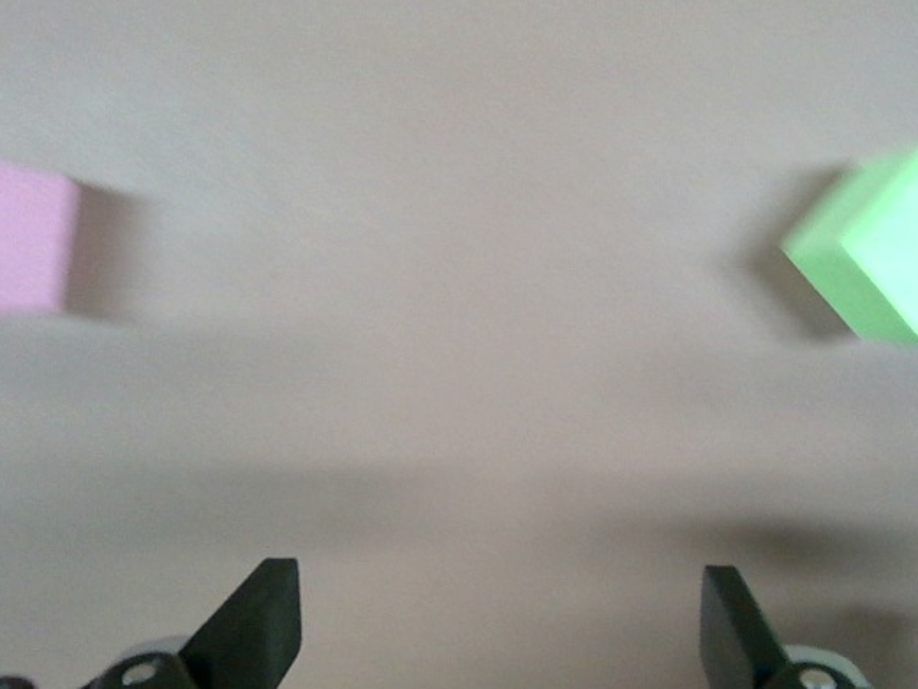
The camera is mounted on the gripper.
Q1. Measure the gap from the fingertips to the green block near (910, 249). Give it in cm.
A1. 21.0 cm

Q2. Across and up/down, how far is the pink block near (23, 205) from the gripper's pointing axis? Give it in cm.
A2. 20.2 cm to the left / 10.7 cm up

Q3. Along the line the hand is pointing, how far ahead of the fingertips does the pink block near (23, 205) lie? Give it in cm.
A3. 12.0 cm

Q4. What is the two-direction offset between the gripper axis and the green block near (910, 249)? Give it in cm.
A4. 15.4 cm to the right / 8.9 cm up

